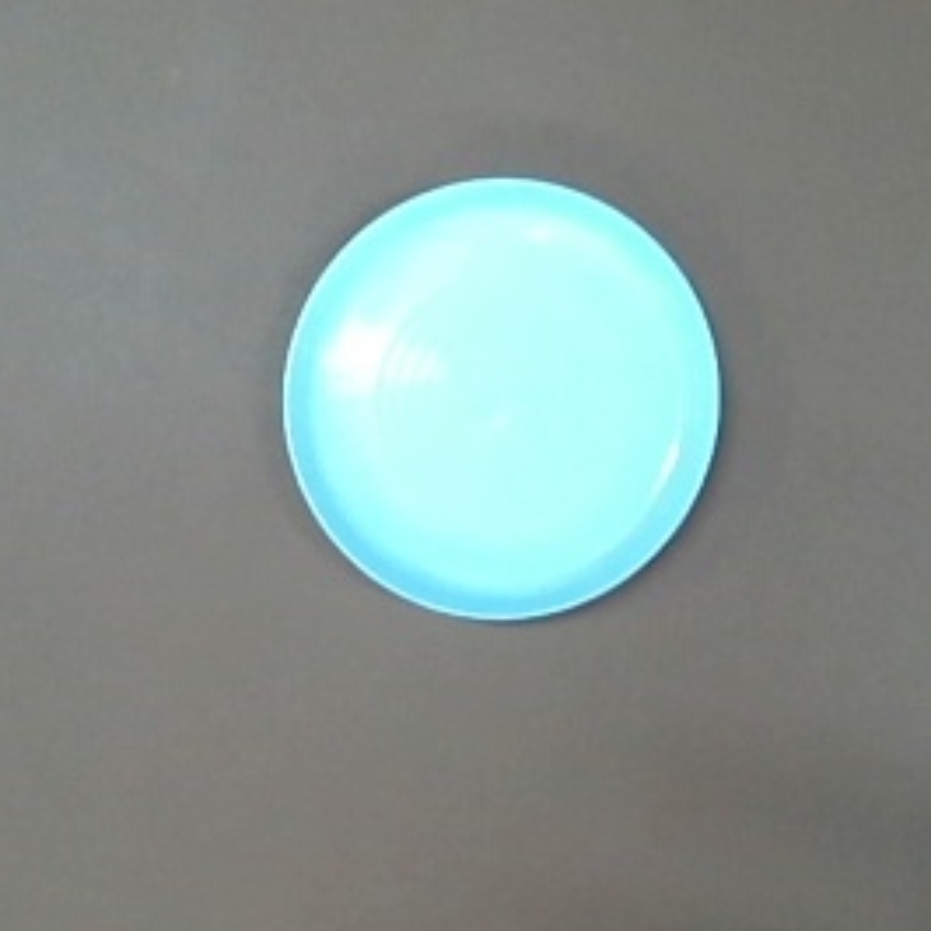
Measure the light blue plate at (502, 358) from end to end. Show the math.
True size ≈ 18.5 cm
Endpoints: (502, 180), (502, 617)
Apparent size = 617 − 180 = 437 px
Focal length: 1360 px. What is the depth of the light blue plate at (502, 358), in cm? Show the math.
Depth = focal length × true size / apparent size = 1360 × 18.5 / 437 = 57.6 cm
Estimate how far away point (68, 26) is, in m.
0.587
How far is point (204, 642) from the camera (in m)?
0.614
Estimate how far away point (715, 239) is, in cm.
58.3
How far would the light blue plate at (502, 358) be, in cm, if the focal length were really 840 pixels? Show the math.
Depth = focal length × true size / apparent size = 840 × 18.5 / 437 = 35.6 cm
